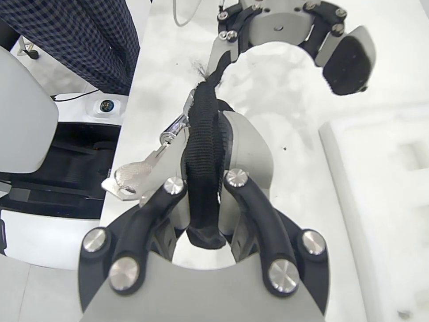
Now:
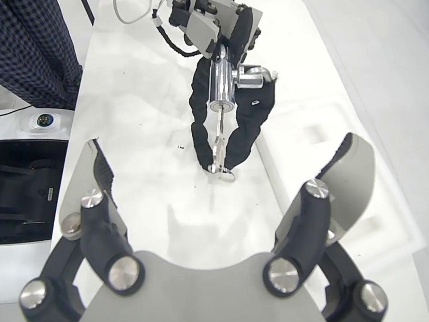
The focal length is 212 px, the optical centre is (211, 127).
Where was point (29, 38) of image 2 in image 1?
[94, 25]
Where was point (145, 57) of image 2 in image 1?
[200, 46]
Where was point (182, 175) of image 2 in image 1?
hidden
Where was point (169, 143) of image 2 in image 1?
hidden
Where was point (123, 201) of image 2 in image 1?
hidden
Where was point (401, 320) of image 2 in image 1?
out of view
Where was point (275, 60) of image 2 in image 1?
hidden
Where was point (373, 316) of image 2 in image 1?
on the gripper
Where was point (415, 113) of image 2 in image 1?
out of view
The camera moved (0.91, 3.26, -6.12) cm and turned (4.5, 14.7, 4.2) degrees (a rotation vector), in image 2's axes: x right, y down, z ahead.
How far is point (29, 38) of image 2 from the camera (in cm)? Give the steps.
In image 1: (94, 25)
Lens distortion: too large to triangulate
Estimated depth ≈ 61.5 cm
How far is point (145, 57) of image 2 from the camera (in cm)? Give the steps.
In image 1: (200, 46)
Lens distortion: small
Corrected for the turn = (200, 46) rotated by (-4.5, -14.7, -4.2) degrees = (139, 64)
Disparity in y = 64 − 57 = 7 px, too small to triangulate
Estimated depth ≈ 49.4 cm
